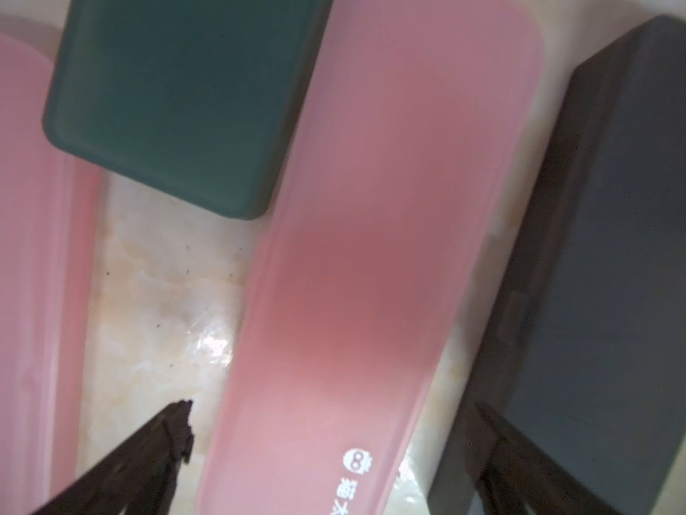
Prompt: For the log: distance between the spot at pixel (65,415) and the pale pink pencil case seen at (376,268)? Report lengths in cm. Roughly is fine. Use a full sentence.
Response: The vector from the spot at pixel (65,415) to the pale pink pencil case seen at (376,268) has a length of 14 cm.

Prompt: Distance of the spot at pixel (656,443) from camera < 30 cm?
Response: Yep

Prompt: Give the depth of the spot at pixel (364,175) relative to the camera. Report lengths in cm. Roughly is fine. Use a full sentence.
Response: The camera is separated from the spot at pixel (364,175) by 11 cm.

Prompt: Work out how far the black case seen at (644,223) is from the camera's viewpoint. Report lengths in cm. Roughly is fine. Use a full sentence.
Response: The camera is separated from the black case seen at (644,223) by 10 cm.

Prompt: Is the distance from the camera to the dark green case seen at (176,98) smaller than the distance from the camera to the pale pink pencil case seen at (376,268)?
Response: Yep

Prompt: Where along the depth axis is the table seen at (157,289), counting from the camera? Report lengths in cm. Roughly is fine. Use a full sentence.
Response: The table seen at (157,289) sits 12 cm from the camera.

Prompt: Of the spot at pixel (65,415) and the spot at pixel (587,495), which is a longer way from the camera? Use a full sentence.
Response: Of the spot at pixel (65,415) and the spot at pixel (587,495), the one sitting further away is the spot at pixel (65,415).

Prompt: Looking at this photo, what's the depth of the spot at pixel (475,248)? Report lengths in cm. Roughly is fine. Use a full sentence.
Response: From where the picture was taken, the spot at pixel (475,248) is about 12 cm away.

